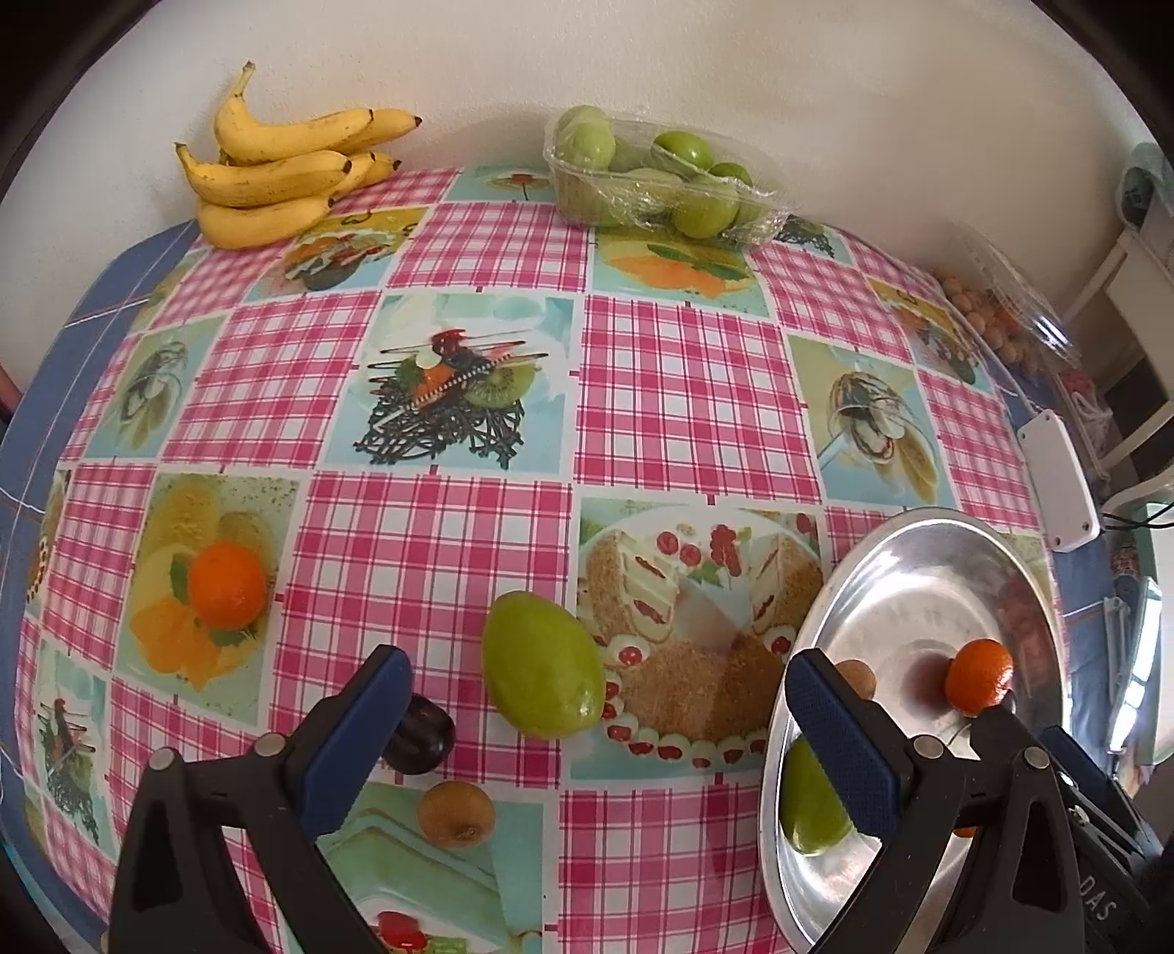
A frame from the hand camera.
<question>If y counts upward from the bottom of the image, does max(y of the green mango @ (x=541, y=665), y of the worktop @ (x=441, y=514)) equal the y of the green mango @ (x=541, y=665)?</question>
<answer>no</answer>
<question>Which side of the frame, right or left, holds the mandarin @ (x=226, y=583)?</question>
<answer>left</answer>
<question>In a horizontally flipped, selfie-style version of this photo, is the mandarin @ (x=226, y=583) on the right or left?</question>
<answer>right</answer>
